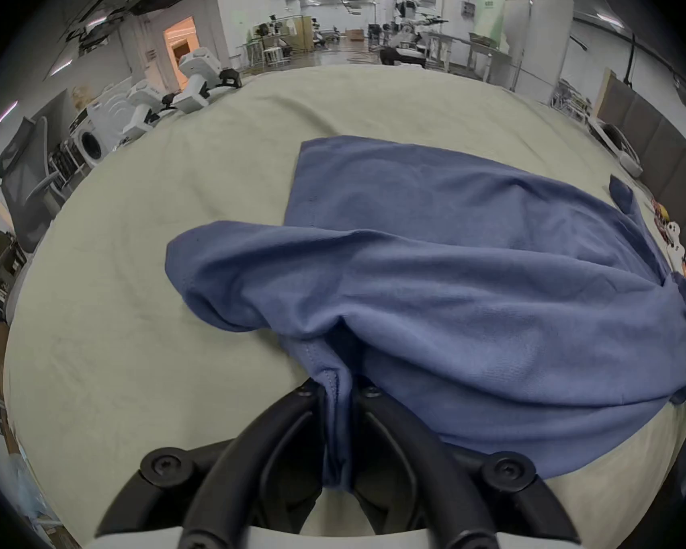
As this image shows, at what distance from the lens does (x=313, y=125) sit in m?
0.228

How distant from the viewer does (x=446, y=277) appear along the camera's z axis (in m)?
0.117

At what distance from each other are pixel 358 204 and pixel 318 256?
0.160 ft

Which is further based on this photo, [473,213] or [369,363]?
[473,213]

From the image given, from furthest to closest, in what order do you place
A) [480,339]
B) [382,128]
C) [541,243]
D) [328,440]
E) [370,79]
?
[370,79], [382,128], [541,243], [480,339], [328,440]

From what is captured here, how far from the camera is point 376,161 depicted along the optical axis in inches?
6.54

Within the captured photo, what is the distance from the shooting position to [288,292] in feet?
0.377

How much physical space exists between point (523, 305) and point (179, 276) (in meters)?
0.206

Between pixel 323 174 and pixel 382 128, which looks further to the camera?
pixel 382 128

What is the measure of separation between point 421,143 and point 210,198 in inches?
8.09

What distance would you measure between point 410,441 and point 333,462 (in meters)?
0.046

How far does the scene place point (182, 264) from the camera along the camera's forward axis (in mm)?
121

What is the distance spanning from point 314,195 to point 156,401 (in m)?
0.166

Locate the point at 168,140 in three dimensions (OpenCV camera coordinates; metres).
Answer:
(-0.330, -0.258, 0.300)

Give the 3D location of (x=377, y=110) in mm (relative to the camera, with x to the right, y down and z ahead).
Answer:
(46, -219, 252)

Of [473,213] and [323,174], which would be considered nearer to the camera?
[473,213]

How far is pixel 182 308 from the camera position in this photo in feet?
0.384

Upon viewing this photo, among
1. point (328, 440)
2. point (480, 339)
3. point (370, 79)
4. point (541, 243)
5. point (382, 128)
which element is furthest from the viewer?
point (370, 79)

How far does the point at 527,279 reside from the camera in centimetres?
11.1

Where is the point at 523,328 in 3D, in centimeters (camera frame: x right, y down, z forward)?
(10.0, 2.9, 9.8)

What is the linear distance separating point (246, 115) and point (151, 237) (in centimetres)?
25.1

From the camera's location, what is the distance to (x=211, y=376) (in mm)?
96

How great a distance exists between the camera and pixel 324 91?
320mm
